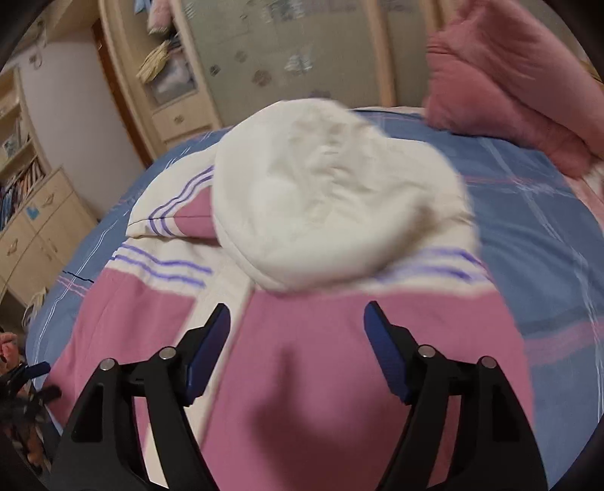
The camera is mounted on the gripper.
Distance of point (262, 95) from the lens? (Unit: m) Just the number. 0.844
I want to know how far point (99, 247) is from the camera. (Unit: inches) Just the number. 15.4
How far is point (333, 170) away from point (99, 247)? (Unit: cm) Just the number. 53.1
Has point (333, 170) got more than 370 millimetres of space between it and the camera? No.
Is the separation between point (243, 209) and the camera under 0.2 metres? No.
